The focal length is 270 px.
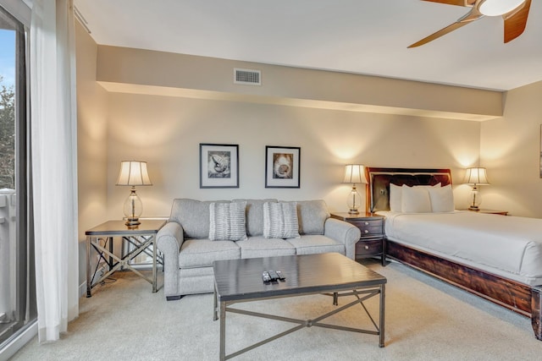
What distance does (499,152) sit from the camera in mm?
4602

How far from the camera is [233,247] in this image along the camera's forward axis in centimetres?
283

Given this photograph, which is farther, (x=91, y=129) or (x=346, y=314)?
(x=91, y=129)

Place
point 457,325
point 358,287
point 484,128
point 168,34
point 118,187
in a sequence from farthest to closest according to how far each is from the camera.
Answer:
point 484,128 > point 118,187 > point 168,34 > point 457,325 > point 358,287

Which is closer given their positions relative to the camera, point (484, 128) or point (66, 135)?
point (66, 135)

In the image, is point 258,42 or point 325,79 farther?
point 325,79

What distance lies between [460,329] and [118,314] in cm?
288

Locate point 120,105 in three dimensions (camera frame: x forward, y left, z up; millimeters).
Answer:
(3443, 1922, 964)

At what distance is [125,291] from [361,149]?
12.3 feet

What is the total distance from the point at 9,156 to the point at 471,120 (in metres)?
6.25

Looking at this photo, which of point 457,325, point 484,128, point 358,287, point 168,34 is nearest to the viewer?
point 358,287

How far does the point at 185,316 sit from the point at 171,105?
8.51 ft

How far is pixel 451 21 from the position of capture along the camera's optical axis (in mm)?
2537

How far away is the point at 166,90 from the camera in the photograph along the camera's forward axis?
3385 millimetres

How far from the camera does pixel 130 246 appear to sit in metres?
3.50

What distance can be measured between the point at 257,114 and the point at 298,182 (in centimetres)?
116

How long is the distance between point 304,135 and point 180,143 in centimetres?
179

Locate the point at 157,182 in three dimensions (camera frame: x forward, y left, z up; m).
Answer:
(3.58, 1.50, -0.02)

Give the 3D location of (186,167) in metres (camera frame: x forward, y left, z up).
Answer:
(3.65, 1.14, 0.17)

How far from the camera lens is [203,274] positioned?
270 cm

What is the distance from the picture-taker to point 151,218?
3.56 metres

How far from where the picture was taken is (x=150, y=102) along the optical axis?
353 centimetres

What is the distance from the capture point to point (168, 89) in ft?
10.9
